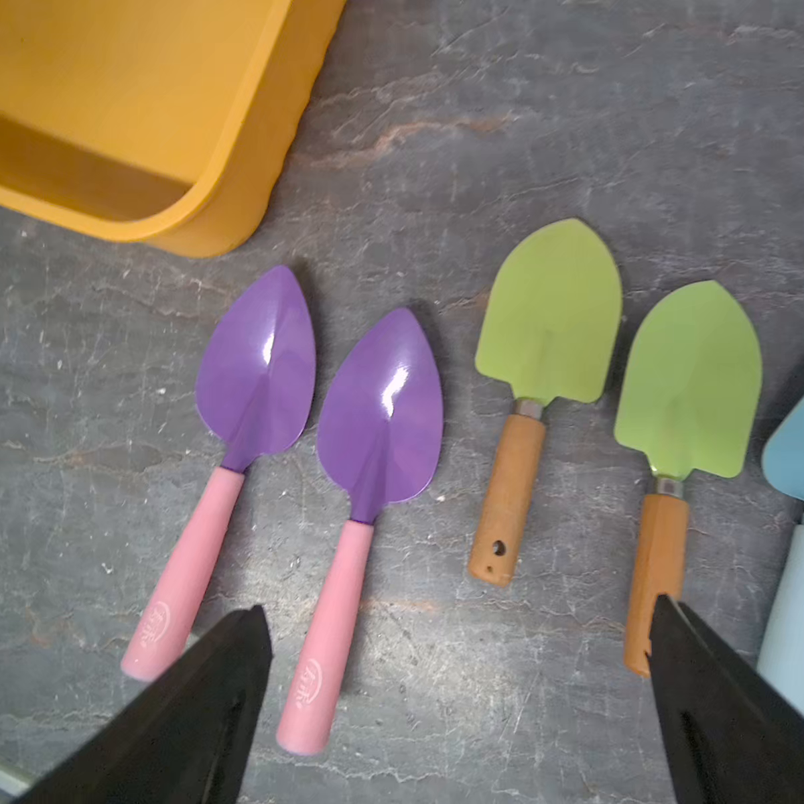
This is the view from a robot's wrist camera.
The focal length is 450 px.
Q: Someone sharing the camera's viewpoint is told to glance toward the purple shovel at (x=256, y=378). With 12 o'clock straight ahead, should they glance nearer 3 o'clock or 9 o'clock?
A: 9 o'clock
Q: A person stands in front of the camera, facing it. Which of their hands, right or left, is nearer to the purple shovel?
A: right
